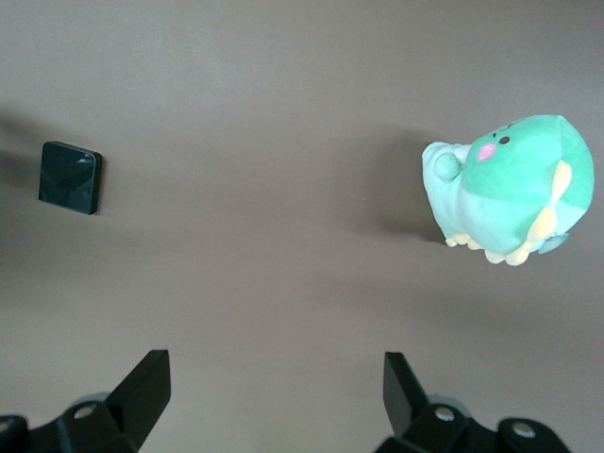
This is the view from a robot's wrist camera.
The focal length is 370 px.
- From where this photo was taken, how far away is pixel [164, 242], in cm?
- 51.3 cm
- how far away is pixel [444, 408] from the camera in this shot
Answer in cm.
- 10.6 cm
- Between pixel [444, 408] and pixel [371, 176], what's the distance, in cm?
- 39.1 cm
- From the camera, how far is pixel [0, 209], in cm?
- 51.4 cm
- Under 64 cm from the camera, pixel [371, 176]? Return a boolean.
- true
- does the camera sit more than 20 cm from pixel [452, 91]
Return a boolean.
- true
